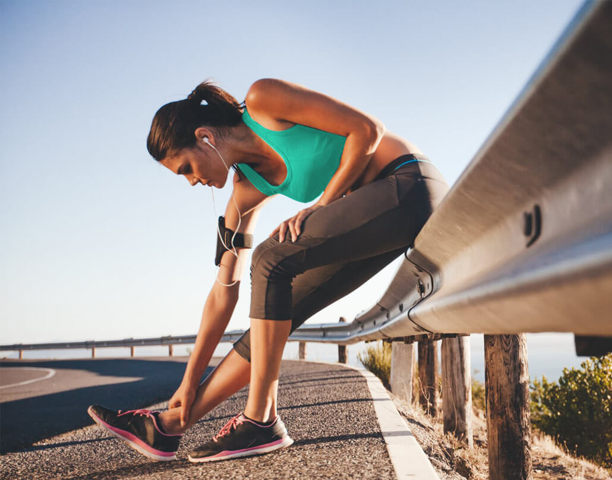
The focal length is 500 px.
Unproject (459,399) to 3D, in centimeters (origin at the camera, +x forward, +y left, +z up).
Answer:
(448, -139, -144)

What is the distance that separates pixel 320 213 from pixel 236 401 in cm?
330

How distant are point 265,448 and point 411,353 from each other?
426 centimetres

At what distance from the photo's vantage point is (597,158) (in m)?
0.79

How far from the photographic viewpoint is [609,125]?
739mm

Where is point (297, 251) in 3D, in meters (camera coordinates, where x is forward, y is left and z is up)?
(2.15, 0.03, -0.05)

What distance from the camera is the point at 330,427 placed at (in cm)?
315

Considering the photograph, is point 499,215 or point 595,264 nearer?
point 595,264

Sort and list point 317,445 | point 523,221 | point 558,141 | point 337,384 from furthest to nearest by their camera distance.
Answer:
point 337,384 → point 317,445 → point 523,221 → point 558,141

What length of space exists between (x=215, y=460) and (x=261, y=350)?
0.58m

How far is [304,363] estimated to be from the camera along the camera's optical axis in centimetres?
1040

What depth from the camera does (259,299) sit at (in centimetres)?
225

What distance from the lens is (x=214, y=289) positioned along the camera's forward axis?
310cm

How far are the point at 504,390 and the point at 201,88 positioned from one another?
7.72 feet

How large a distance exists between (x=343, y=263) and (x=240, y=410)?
2325mm

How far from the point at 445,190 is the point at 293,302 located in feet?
3.17

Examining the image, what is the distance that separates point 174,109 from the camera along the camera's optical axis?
2.70 m

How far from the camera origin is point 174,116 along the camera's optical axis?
267cm

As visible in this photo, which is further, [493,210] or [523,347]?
[523,347]

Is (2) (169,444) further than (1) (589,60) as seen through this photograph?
Yes

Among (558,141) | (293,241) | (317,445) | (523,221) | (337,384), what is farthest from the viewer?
(337,384)

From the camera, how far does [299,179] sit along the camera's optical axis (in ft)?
8.25

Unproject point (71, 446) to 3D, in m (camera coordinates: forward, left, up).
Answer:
(3.24, 1.54, -1.35)
